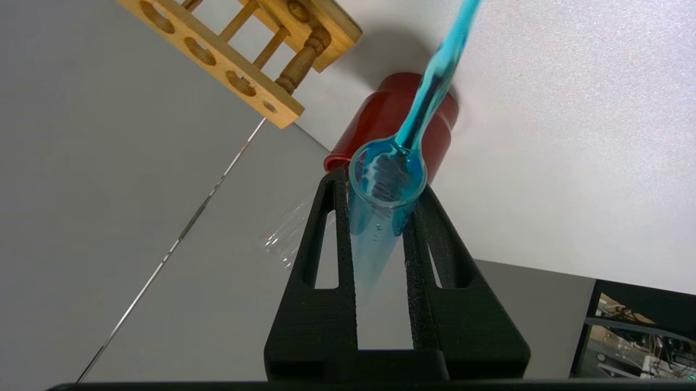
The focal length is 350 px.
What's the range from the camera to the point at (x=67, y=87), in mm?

351 millimeters.

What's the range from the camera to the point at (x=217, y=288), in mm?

418 millimeters.

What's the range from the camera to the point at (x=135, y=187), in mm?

379 millimeters.

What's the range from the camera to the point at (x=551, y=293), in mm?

762 millimeters.

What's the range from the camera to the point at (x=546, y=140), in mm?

261 millimeters.

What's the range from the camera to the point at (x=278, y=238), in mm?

455 millimeters.

